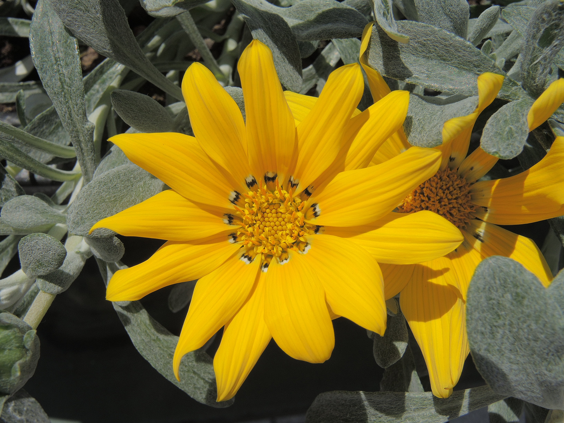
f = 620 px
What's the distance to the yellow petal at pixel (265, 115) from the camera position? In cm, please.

13 cm

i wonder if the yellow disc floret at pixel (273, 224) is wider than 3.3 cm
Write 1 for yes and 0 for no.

0

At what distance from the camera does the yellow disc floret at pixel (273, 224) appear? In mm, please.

149 mm

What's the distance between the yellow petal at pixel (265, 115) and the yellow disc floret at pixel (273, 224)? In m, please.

0.03 m

